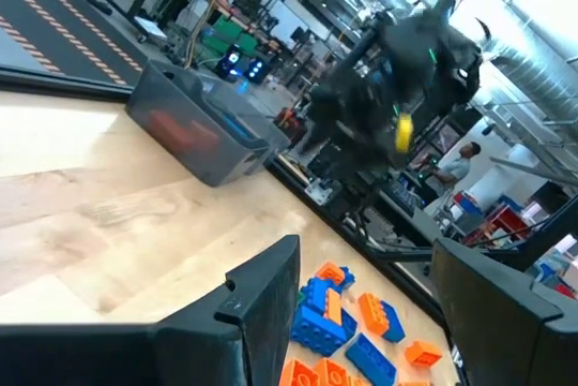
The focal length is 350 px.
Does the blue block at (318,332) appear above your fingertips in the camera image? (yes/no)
no
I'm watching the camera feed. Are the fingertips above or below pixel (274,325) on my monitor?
above
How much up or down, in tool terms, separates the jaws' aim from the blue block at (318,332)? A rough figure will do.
8 inches down
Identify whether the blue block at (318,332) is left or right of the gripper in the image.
left
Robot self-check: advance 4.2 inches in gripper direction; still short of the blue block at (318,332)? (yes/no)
yes
